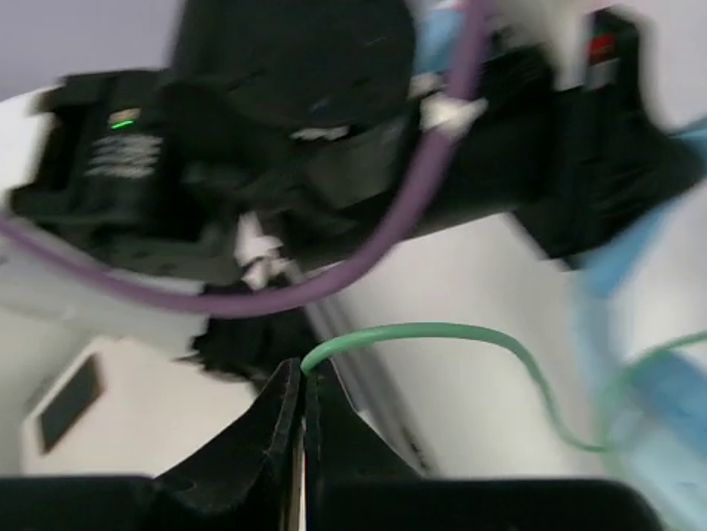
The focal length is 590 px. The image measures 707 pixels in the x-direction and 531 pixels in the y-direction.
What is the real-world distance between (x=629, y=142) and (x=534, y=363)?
23.9 cm

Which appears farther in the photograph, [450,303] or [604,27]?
[450,303]

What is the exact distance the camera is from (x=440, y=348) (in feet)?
1.67

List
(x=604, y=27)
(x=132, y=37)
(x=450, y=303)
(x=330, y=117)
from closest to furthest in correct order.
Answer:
1. (x=330, y=117)
2. (x=604, y=27)
3. (x=450, y=303)
4. (x=132, y=37)

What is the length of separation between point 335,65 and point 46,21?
544 mm

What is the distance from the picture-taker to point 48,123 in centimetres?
23.9

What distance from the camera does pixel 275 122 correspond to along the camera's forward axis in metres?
0.15

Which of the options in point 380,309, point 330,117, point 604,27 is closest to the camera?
point 330,117

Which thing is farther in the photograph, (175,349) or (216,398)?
(216,398)

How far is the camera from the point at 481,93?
227 millimetres

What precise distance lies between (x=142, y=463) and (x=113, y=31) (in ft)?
1.69

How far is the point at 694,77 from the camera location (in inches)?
17.59

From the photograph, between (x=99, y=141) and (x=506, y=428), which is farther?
(x=506, y=428)

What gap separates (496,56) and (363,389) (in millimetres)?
364

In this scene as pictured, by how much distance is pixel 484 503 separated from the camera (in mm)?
32

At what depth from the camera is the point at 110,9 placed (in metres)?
0.58

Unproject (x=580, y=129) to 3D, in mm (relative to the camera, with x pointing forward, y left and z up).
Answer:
(214, -81, 48)

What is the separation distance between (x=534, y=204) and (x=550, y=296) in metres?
0.23

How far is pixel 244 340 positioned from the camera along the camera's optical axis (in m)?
0.50

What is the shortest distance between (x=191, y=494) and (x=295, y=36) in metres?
0.12

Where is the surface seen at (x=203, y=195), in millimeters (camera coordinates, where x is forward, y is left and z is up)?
(200, 52, 24)

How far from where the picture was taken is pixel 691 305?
1.300 feet

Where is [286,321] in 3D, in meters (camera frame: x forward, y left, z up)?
(0.568, 0.066, -0.055)
